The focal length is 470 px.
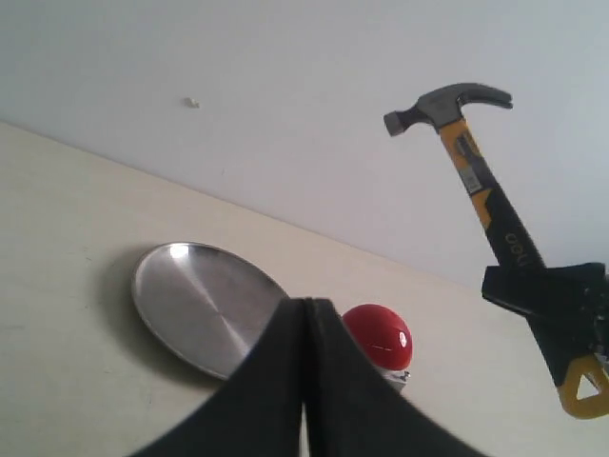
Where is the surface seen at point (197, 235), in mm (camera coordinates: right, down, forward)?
(-137, 37, 610)

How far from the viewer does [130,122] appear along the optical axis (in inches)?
25.09

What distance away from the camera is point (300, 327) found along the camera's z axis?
0.324ft

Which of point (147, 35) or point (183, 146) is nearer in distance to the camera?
point (147, 35)

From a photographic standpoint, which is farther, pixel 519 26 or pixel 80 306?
pixel 519 26

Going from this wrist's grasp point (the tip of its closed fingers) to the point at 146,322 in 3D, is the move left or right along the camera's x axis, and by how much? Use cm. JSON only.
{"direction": "left", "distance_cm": 13.9}

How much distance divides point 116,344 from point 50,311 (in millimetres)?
59

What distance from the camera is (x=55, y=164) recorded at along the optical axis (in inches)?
22.85

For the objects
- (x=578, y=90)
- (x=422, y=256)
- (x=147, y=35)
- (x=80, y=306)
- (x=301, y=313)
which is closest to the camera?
(x=301, y=313)

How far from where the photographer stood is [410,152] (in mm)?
768

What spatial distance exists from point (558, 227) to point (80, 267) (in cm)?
88.2

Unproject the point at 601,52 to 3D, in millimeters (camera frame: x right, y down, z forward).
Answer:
(469, -241, 742)

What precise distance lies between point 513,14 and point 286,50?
33.0 centimetres

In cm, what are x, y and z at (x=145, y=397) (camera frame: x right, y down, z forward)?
(-12.2, 14.8, 36.8)

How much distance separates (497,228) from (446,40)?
17.85 inches

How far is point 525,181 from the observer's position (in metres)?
0.861

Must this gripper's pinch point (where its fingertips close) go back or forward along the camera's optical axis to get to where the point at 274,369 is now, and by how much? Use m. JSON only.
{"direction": "back", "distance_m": 0.038}

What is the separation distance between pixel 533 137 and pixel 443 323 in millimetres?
351

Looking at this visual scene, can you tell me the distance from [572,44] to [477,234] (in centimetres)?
36.5

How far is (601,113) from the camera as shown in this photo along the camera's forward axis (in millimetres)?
811

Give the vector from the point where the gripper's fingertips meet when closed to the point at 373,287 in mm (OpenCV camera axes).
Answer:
(113, 97, 637)

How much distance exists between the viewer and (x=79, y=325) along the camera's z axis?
0.392 meters

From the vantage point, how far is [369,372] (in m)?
0.082

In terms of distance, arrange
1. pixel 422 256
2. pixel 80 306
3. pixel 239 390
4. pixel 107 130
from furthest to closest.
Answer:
pixel 422 256, pixel 107 130, pixel 80 306, pixel 239 390

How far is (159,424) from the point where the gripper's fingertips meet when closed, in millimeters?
291

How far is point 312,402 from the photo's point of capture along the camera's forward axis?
0.091m
